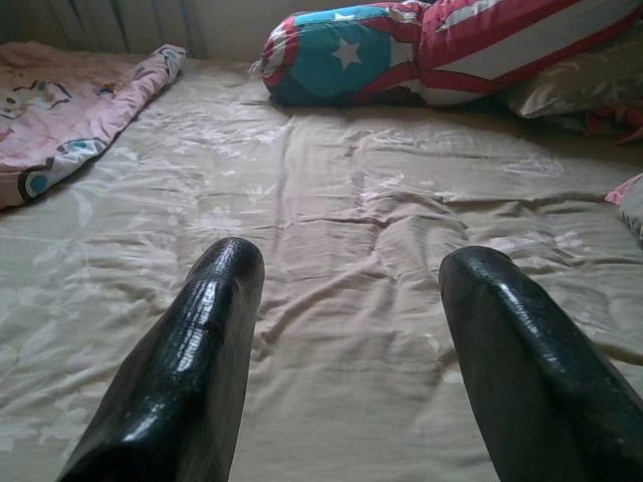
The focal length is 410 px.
Q1. distance from the spot at [577, 28] to the spot at [123, 280] in inches? No need to be exact. Just the number.
A1. 38

Q2. distance from the spot at [395, 357] to the spot at [542, 15] in inches? No need to be exact. Just the number.
A2. 32

Q3. distance from the spot at [249, 309] to the spot at [67, 294] in inches? No need to be exact. Just the number.
A3. 18

Q4. Find the distance between the spot at [577, 28] and the camera. I need it in inches. No need to be exact. Just the number.
A4. 32

Q5. I'd like the distance from the camera to the spot at [249, 309]. I need it in inches. No need to be exact. Just the number.
A5. 4

Q6. Give me the range from the camera to the spot at [67, 294]. I need it in inches. No need to be exact. Just the number.
A6. 18

Q7. Camera-wise, the spot at [468, 69] or the spot at [395, 357], which is closer?
A7. spot at [395, 357]

